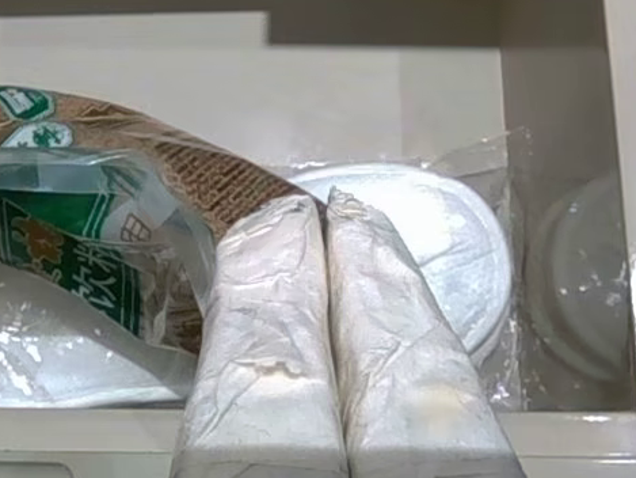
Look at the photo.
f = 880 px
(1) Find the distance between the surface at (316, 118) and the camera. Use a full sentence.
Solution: The range from the camera to the surface at (316, 118) is 18.6 in.
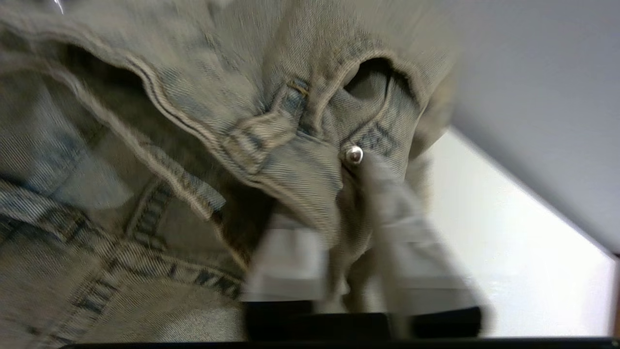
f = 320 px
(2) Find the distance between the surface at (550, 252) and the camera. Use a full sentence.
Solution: The range from the camera to the surface at (550, 252) is 17.3 in.
